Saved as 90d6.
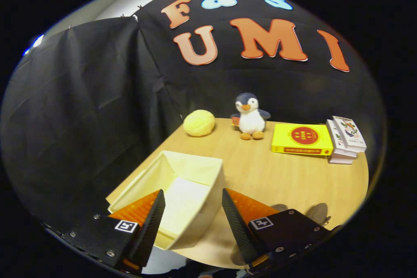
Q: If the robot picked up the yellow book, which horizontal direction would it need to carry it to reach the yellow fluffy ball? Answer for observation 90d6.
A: left
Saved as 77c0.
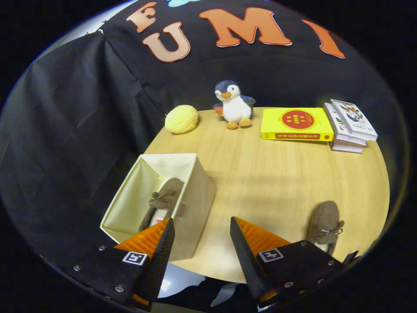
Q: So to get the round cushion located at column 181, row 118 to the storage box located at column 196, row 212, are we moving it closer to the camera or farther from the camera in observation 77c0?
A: closer
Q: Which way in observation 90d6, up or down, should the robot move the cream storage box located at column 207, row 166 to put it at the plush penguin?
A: up
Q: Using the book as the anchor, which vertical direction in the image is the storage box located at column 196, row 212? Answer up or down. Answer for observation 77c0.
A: down
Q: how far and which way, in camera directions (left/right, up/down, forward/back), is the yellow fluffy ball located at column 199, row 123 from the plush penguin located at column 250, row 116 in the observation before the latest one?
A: left by 22.6 cm, down by 2.8 cm and forward by 10.7 cm
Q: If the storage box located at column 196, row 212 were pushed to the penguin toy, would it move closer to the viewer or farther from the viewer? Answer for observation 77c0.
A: farther
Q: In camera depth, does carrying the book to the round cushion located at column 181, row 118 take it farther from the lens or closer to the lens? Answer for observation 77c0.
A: farther
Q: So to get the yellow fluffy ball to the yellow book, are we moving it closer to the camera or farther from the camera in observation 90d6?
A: closer
